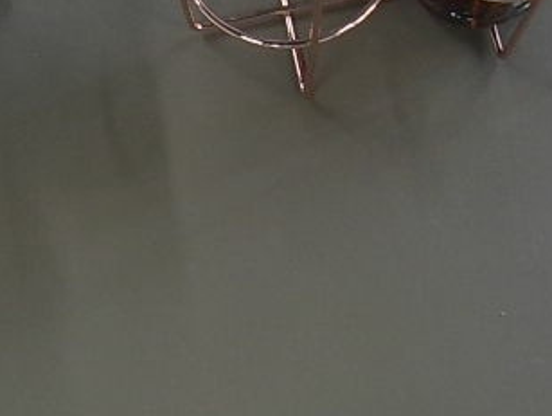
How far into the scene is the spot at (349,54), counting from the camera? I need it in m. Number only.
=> 0.379
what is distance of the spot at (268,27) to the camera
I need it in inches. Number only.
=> 15.0
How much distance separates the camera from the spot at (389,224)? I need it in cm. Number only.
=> 36.1
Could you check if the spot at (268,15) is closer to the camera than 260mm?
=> no
